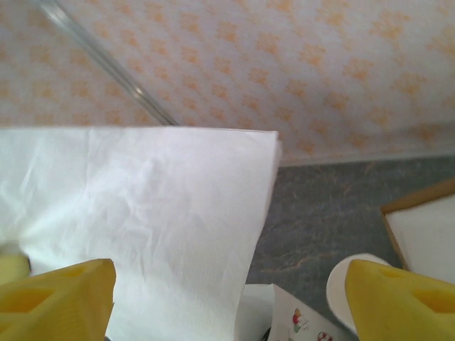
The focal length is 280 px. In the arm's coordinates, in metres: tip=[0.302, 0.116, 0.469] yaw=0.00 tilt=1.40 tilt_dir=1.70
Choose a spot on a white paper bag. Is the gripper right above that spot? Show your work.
White paper bag: at (283, 308)
Where the gripper would land: below the picture
Gap right in the picture ~ -0.084 m
Gap up in the picture ~ 0.087 m
Picture right, in the arm's axes = (cos(yaw), sin(yaw)) = (cos(0.00), sin(0.00)) = (1.000, 0.000)
Picture up, in the arm's axes = (-sin(yaw), cos(yaw)) = (0.000, 1.000)
Move = gap right * picture right + gap up * picture up = -0.084 * (1.000, 0.000) + 0.087 * (0.000, 1.000) = (-0.084, 0.087) m
Goal = tip + move = (0.302, 0.116) + (-0.084, 0.087) = (0.218, 0.203) m
Length of the move = sqrt((-0.084)**2 + 0.087**2) = 0.121 m
Lined up (within 0.02 m)? 0.121 >= 0.02, so no
